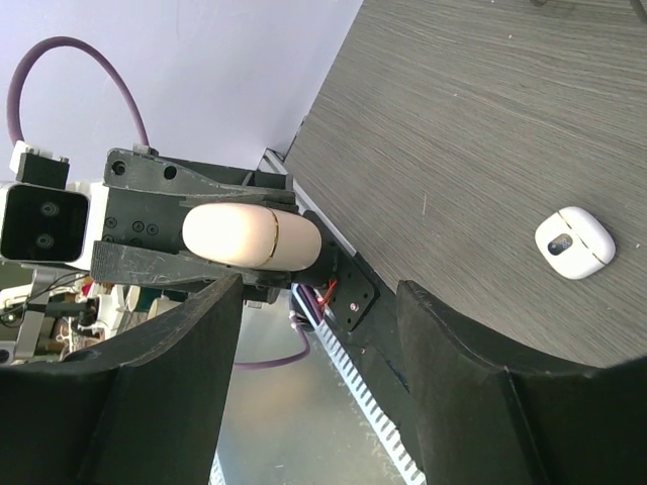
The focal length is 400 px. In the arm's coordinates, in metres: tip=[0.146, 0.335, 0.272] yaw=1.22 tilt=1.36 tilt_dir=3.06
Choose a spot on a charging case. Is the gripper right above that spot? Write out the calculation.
Charging case: pixel (571, 239)
Spot straight below the gripper: (578, 338)
Offset right in the image ≈ 0.019 m
Offset up in the image ≈ 0.069 m
Image right, in the arm's axes = (cos(yaw), sin(yaw)) = (cos(1.22), sin(1.22)) = (0.344, 0.939)
Image up, in the arm's axes = (-sin(yaw), cos(yaw)) = (-0.939, 0.344)
Move = offset right × image right + offset up × image up = 0.019 × (0.344, 0.939) + 0.069 × (-0.939, 0.344) = (-0.058, 0.042) m
Goal = tip + move = (0.146, 0.335) + (-0.058, 0.042) = (0.088, 0.377) m
Length of the move = √((-0.058)² + 0.042²) = 0.072 m
Lined up (within 0.02 m)? 0.072 ≥ 0.02, so no
